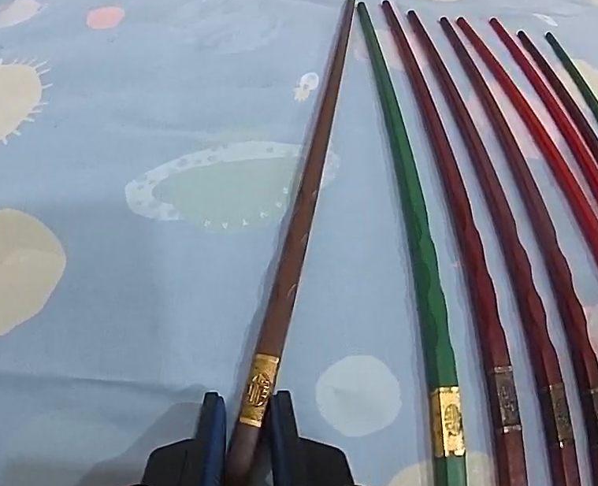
Input: Depth of the surface at column 10, row 150 from the viewer?
[A] 8.1 cm
[B] 16.5 cm
[C] 11.5 cm
[D] 23.5 cm
Output: [B] 16.5 cm
Input: I need to know: is the surface at column 361, row 372 over 7 cm from the camera?
[A] Yes
[B] No
Output: [A] Yes
Input: For the surface at column 310, row 81 and the surface at column 79, row 269, how much farther from the camera is the first?
[A] 5.8 cm
[B] 4.0 cm
Output: [A] 5.8 cm
Input: quick q: the surface at column 261, row 102 under 9 cm from the cam?
[A] Yes
[B] No
Output: [B] No
Input: Tell me the distance from the camera to the surface at column 296, row 212.
[A] 9.3 cm
[B] 16.0 cm
Output: [B] 16.0 cm
Input: How far is the surface at column 10, row 150 away from the surface at column 310, row 81?
[A] 5.8 cm
[B] 12.6 cm
[C] 2.6 cm
[D] 27.6 cm
Output: [B] 12.6 cm
Input: What's the as-the-crow-flies distance from the surface at column 368, row 136 to the surface at column 79, row 269?
[A] 11.6 cm
[B] 17.2 cm
Output: [A] 11.6 cm
